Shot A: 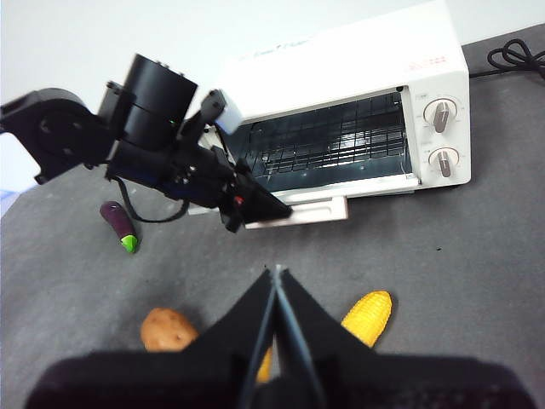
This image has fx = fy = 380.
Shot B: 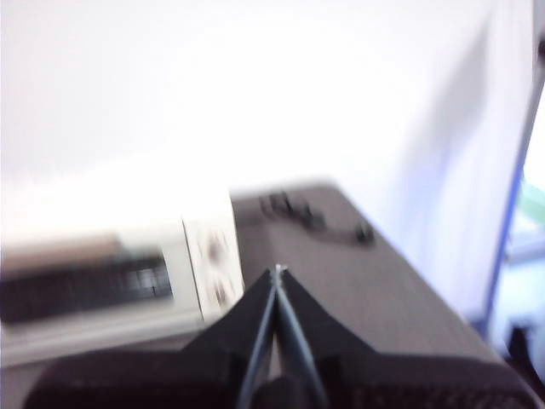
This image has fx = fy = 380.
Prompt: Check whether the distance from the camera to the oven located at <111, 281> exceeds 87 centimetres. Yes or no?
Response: No.

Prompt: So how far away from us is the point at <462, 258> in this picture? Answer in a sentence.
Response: The distance between the camera and the point at <462, 258> comes out to 126.1 centimetres.

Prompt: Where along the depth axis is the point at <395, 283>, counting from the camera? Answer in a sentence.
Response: The picture puts the point at <395, 283> at a depth of 65.6 centimetres.

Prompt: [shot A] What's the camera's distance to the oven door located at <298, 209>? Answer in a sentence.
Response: The oven door located at <298, 209> is at a depth of 52.7 centimetres.

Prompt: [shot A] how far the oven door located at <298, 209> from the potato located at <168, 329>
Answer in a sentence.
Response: The actual distance between the oven door located at <298, 209> and the potato located at <168, 329> is close to 23.2 centimetres.

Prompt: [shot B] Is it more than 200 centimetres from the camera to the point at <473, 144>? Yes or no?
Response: No.

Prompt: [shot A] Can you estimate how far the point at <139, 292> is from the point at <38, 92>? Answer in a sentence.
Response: The real-world distance between the point at <38, 92> and the point at <139, 292> is approximately 39.4 centimetres.

